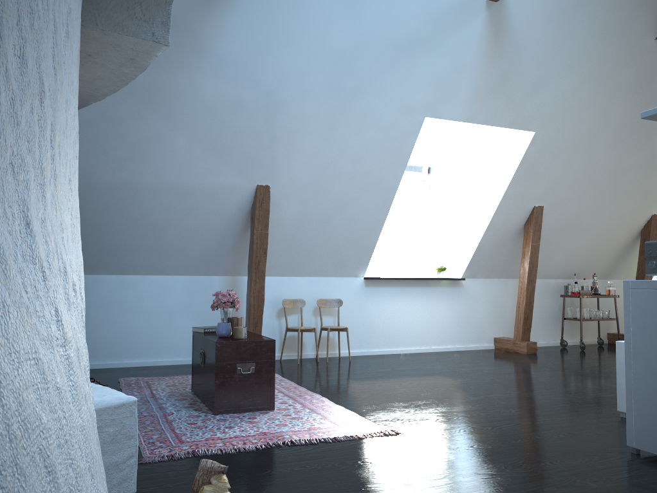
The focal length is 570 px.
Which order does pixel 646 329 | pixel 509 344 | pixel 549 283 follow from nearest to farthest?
pixel 646 329
pixel 509 344
pixel 549 283

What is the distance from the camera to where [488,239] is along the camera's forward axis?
23.9 ft

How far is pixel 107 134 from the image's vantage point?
498 cm

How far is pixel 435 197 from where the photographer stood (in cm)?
1348

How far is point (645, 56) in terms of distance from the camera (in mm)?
6201

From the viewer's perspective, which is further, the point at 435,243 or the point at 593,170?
the point at 435,243

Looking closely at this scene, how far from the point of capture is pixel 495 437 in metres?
3.32

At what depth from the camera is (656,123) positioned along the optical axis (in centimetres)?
688

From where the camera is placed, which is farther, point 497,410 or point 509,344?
point 509,344

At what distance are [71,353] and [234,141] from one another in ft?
16.2

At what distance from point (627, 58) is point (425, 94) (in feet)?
7.75

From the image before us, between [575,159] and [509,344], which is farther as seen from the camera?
[509,344]

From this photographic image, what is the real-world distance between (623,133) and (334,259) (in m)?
3.76

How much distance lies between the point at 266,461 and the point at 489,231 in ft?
16.6

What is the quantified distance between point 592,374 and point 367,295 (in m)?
2.63

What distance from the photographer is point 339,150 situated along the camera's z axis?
5.78m

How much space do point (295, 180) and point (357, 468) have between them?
3.58 metres

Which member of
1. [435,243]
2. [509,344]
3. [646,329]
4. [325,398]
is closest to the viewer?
[646,329]

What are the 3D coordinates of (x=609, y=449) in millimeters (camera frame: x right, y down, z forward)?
(1527, 1105, 3106)

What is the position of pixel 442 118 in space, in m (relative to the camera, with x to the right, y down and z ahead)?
(1.18, -1.32, 5.92)

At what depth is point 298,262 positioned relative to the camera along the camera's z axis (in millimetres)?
6566

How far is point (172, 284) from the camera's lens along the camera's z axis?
614 cm

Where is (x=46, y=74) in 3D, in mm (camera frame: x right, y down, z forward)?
(-315, -192, 636)
